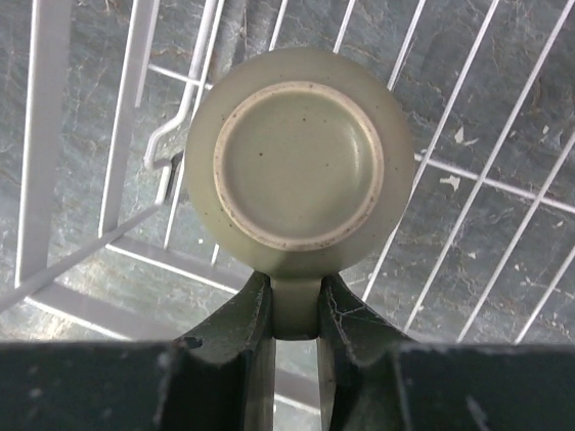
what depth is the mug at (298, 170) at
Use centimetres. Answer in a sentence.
The camera is separated from the mug at (298, 170) by 9.3 centimetres.
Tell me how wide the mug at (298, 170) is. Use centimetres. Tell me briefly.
The mug at (298, 170) measures 5.6 centimetres across.
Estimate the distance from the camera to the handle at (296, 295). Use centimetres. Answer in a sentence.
The camera is separated from the handle at (296, 295) by 10.8 centimetres.
